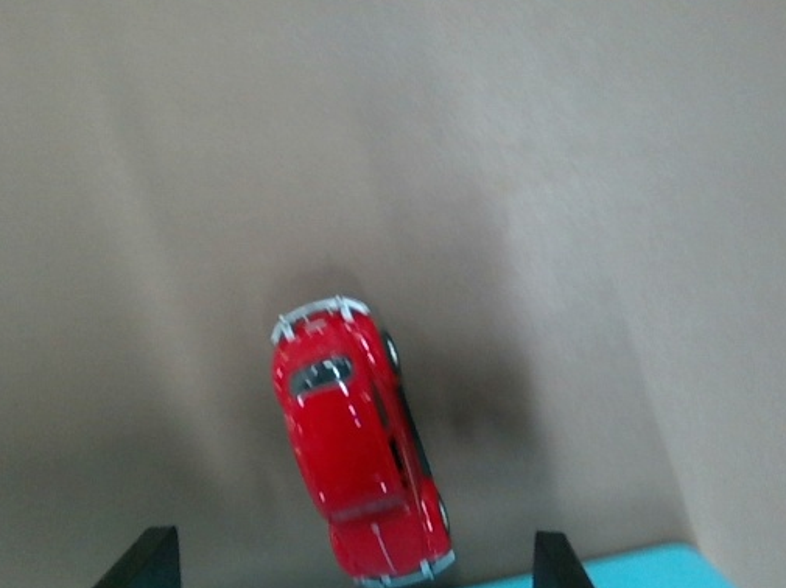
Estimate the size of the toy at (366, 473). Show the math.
Actual size: about 11.5 cm
Edges: (315, 303), (400, 586)
Size in pixels = sqrt((400 - 315)^2 + (586 - 303)^2) = 295 px
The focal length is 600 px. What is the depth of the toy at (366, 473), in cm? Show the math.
Distance from the camera = focal length * actual size / size in pixels = 600 * 11.5 / 295 = 23.4 cm
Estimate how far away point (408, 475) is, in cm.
22.2
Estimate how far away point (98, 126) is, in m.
0.241
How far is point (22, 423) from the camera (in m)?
0.262
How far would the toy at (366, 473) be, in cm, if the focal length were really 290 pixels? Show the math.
Distance from the camera = focal length * actual size / size in pixels = 290 * 11.5 / 295 = 11.3 cm
